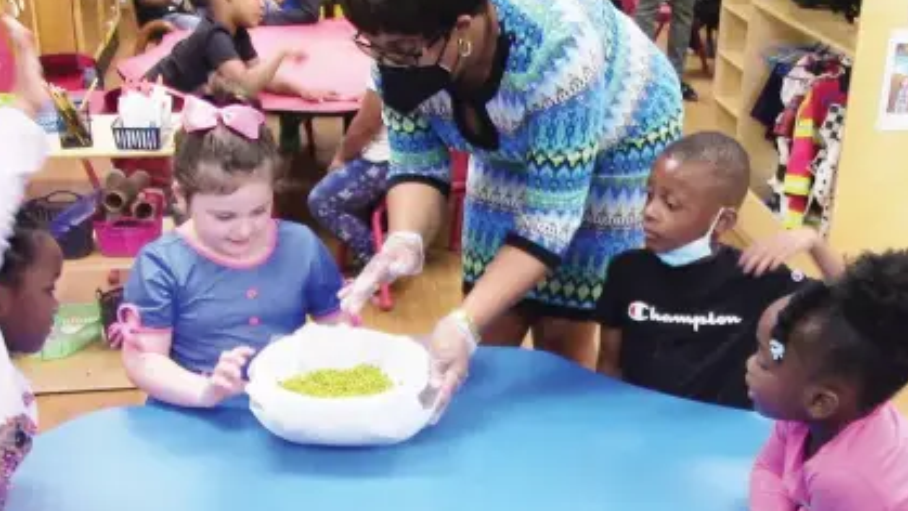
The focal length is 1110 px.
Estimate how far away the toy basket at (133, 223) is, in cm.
309.4
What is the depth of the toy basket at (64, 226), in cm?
308.6
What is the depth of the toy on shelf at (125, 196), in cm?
310.4
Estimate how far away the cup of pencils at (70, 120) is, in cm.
291.0
